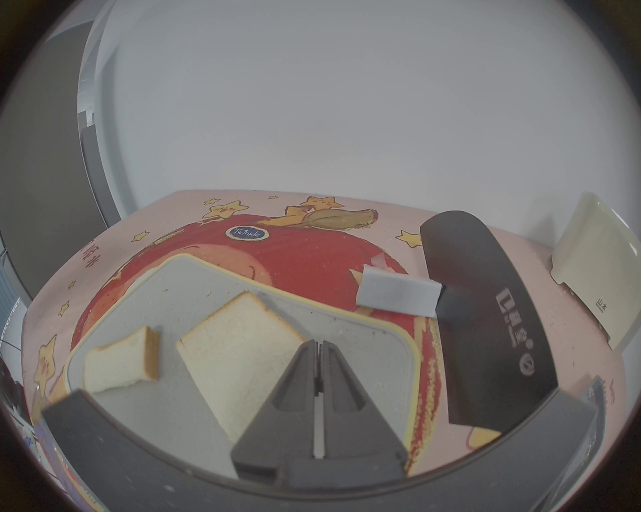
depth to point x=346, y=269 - 16 cm
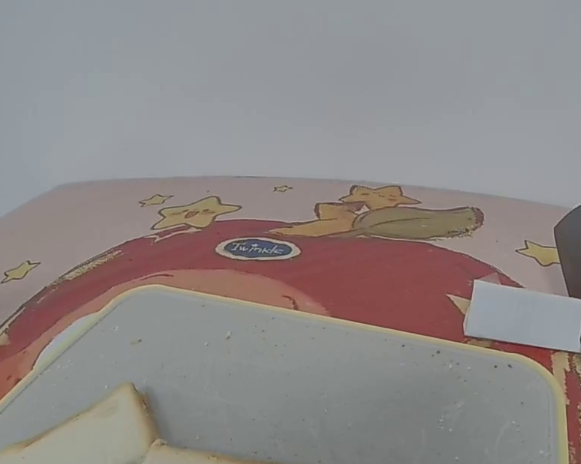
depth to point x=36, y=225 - 44 cm
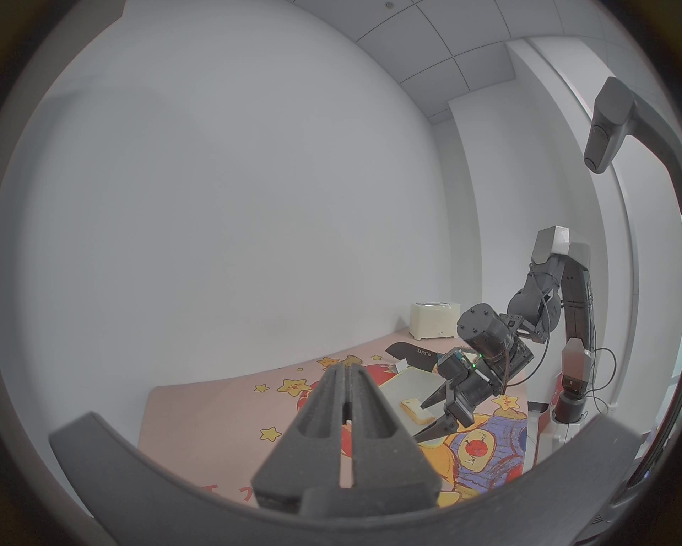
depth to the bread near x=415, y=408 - 30 cm
